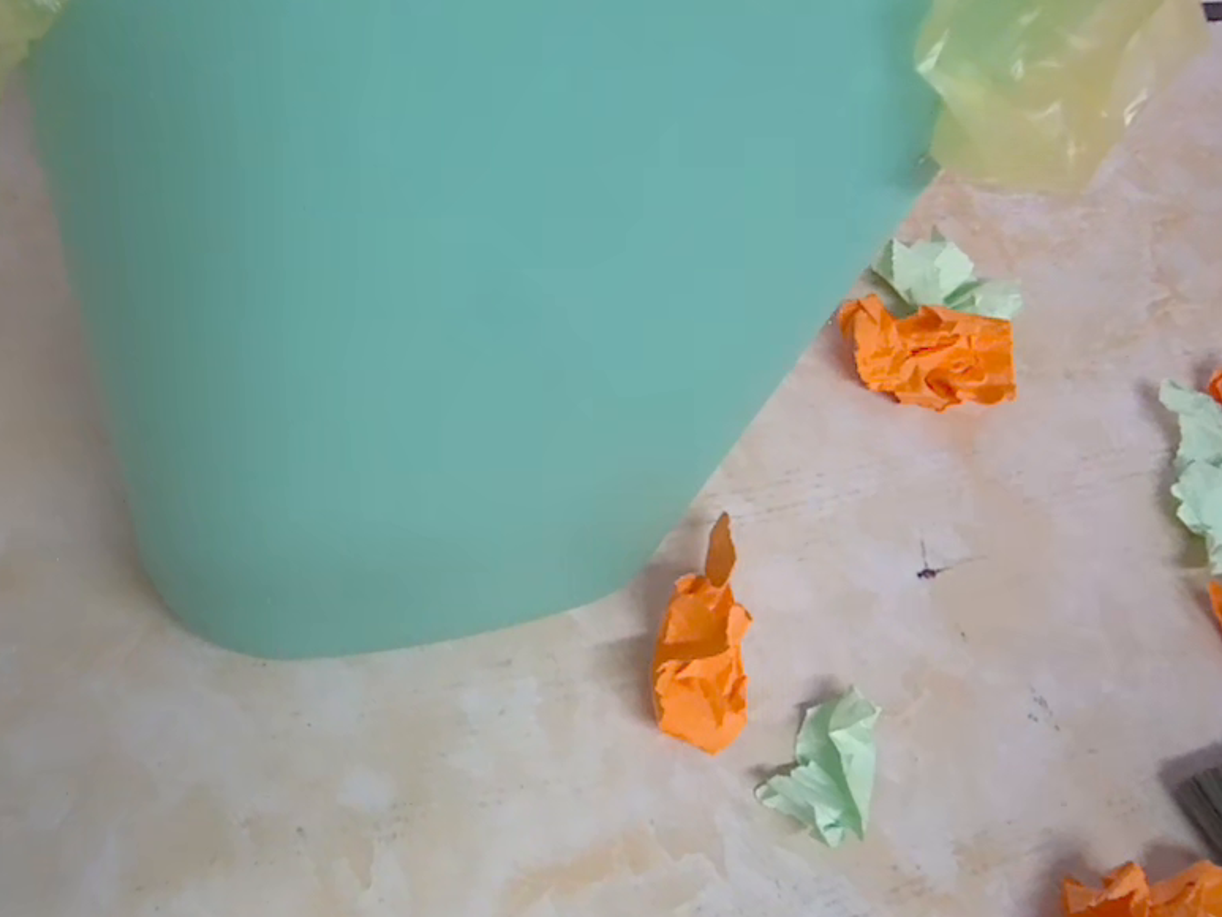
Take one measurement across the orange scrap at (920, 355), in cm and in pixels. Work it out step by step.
Actual size ≈ 7.0 cm
Edges: (852, 347), (1013, 368)
Size in the image = √((1013 − 852)² + (368 − 347)²) = 162 px
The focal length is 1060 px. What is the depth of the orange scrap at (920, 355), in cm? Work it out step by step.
Distance = focal length × actual size / size in the image = 1060 × 7.0 / 162 = 45.8 cm
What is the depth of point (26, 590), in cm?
33.5
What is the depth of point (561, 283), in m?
0.197
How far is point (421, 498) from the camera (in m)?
0.261
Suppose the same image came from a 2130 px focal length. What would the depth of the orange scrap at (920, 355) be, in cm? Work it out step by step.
Distance = focal length × actual size / size in the image = 2130 × 7.0 / 162 = 92.0 cm
